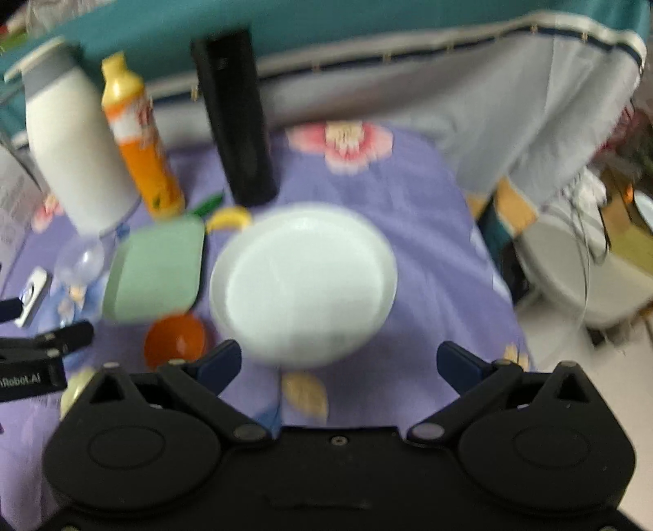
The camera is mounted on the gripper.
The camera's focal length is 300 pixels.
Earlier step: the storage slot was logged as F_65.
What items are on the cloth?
Round white plate, green tray, small orange bowl, orange bottle, white jug, tall black container, clear cup, yellow curved object.
Between point <297, 112> and point <368, 386>, what's closest to the camera?
point <368, 386>
what depth is the small orange bowl at <176, 341> at
254 mm
Say which is more distant from the camera: point <501, 188> or point <374, 45>.
point <501, 188>
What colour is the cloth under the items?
The cloth is purple with a floral pattern.
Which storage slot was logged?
The logged storage slot was F_65.
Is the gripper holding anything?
No, it's empty.
